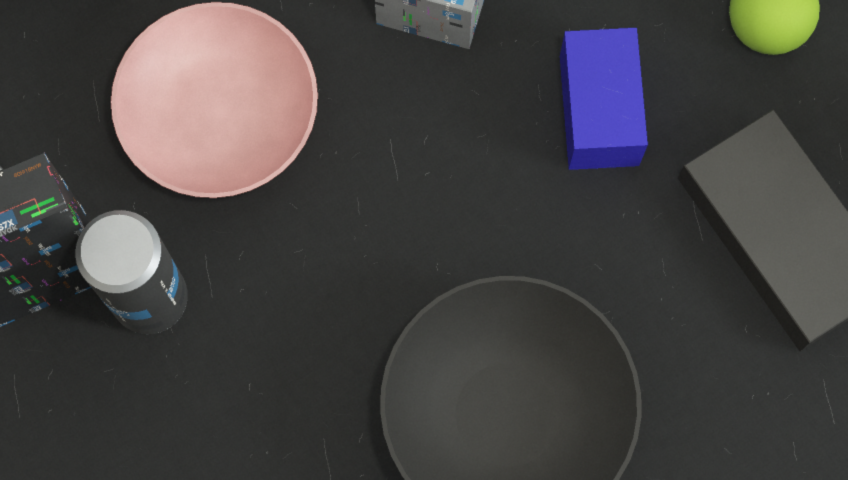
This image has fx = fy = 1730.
Let me know the depth of the block at (603, 98). (Unit: meters) Digits only.
Answer:
1.187
What's the z-distance of the can at (132, 271) from the camera? (Unit: meters) Digits only.
Answer:
1.068
Quick check: how far is the can at (132, 271) from the bowl at (214, 99)? (Unit: meters) Digits only.
Answer:
0.207
what is distance between the box at (777, 224) and the block at (603, 98)
(Unit: meters) Digits only.
Answer:
0.146
Tell me the distance from the camera to the box at (777, 224). (Unit: meters) Digits only.
Answer:
1.180
